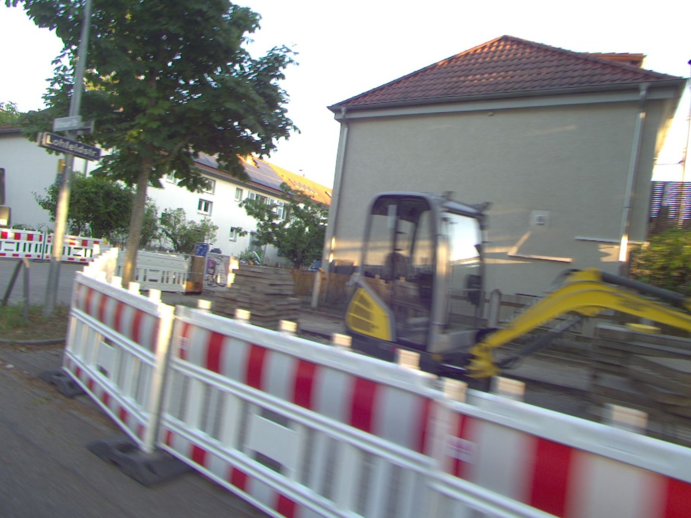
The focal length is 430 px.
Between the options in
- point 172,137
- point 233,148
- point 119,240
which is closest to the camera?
point 172,137

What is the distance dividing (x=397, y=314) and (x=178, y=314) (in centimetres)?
509

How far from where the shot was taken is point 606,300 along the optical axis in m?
3.83

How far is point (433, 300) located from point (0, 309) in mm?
6460

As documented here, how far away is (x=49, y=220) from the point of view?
21814 millimetres

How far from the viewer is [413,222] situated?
5558 millimetres

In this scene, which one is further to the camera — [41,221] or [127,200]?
[41,221]

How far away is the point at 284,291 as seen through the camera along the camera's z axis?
7.28 m

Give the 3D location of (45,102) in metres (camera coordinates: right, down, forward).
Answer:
(-5.70, -2.86, 8.49)

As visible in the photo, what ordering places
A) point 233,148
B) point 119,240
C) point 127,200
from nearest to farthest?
1. point 233,148
2. point 127,200
3. point 119,240

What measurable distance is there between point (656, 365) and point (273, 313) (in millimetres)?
5236

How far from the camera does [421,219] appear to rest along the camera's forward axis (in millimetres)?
5531

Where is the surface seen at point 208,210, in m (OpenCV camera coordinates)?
(-8.78, -2.96, 27.97)

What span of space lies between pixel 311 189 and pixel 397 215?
35.8 meters

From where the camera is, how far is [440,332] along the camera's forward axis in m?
4.24

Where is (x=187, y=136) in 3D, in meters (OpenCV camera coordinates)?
(-2.95, -2.20, 8.22)

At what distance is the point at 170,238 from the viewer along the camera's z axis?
2257 centimetres

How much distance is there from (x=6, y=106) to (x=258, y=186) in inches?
650

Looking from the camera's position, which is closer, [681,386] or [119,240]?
[681,386]

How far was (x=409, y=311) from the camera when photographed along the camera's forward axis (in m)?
4.74

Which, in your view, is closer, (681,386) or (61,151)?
(681,386)

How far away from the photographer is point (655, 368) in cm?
333

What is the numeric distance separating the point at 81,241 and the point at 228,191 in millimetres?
12228
